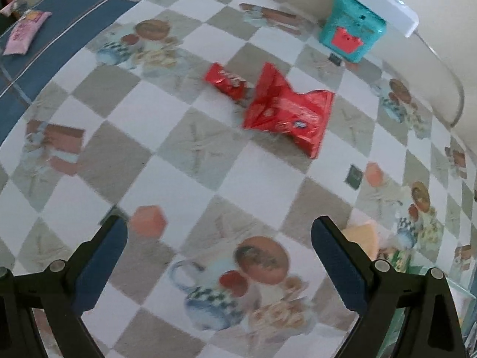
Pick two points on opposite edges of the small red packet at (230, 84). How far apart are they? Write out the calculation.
Physical size ≈ 4.6 cm
Opposite edges: (208, 70), (245, 94)
Size in pixels = √((245 - 208)² + (94 - 70)²) = 44 px
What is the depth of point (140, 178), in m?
0.19
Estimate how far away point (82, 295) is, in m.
0.06
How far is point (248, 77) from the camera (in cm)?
24.3
